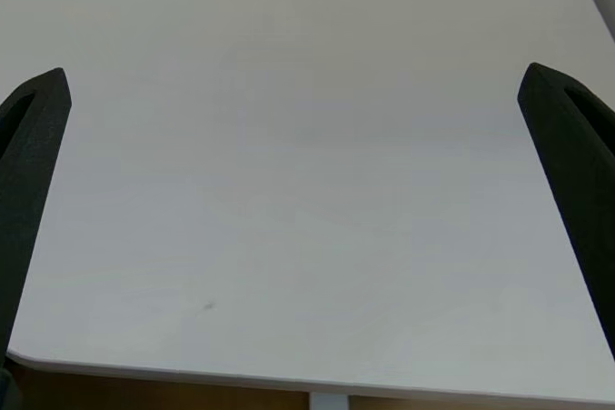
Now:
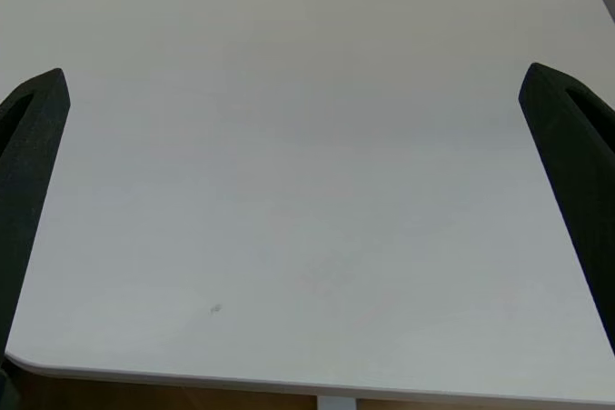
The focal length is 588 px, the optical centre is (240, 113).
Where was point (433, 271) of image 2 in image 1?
[427, 271]
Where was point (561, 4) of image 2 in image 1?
[556, 9]
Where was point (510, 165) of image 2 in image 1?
[504, 168]
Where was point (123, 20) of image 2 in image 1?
[123, 20]
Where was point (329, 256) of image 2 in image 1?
[324, 256]
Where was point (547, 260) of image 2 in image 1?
[539, 261]
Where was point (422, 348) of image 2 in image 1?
[416, 347]
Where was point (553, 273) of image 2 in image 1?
[546, 274]
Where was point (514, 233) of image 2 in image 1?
[508, 234]
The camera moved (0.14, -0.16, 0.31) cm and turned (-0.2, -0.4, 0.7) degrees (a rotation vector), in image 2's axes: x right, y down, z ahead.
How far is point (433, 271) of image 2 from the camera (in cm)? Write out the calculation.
In image 1: (427, 271)
Lens distortion: small
Without the rotation = (427, 271) rotated by (0.2, 0.4, -0.7) degrees = (433, 267)
Shift in y = 267 - 271 = -4 px, too small to triangulate
Depth by eye: about 32.0 cm
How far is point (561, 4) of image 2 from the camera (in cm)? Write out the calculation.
In image 1: (556, 9)
Lens distortion: small
Without the rotation = (556, 9) rotated by (0.2, 0.4, -0.7) degrees = (560, 3)
Shift in x = 560 - 561 = -1 px, too small to triangulate
Depth by eye: about 48.8 cm
